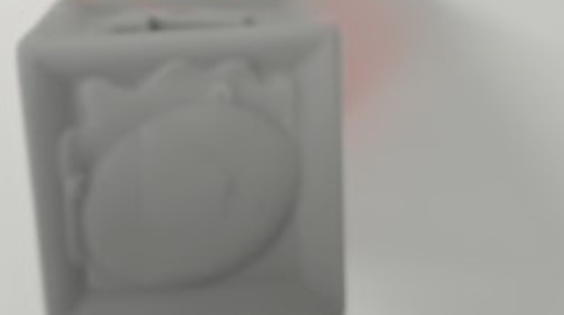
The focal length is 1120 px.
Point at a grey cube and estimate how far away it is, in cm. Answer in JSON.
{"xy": [180, 109], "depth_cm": 19.4}
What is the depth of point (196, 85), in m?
0.19
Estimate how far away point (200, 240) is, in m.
0.20
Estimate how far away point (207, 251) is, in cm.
19.9
